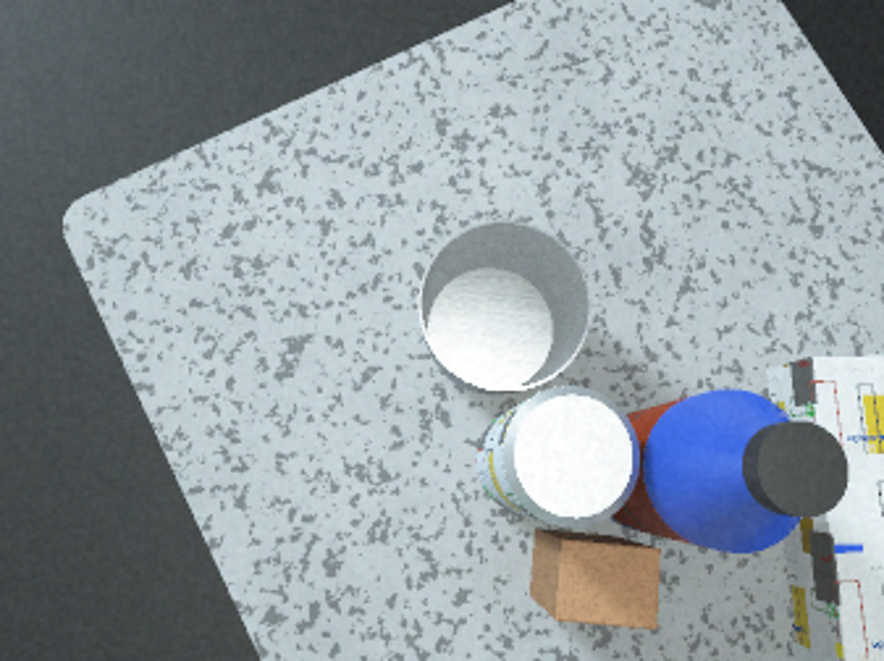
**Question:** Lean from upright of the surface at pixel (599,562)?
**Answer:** 90°

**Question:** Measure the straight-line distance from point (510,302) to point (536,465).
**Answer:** 0.159 metres

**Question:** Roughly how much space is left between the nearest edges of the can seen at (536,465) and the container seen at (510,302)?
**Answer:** 0.005 metres

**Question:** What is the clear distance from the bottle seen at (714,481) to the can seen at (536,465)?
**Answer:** 0.005 metres

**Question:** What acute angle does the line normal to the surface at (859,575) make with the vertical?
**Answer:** 0°

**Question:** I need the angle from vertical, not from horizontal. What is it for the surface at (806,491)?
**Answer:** 90°

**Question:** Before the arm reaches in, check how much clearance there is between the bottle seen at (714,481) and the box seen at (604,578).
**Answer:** 0.006 metres

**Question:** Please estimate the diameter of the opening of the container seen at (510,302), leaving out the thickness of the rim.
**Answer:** 0.078 metres

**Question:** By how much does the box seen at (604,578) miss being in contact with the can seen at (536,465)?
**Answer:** 0.008 metres

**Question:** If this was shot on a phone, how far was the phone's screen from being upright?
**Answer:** 80°

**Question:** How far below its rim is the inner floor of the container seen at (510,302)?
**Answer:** 0.071 metres

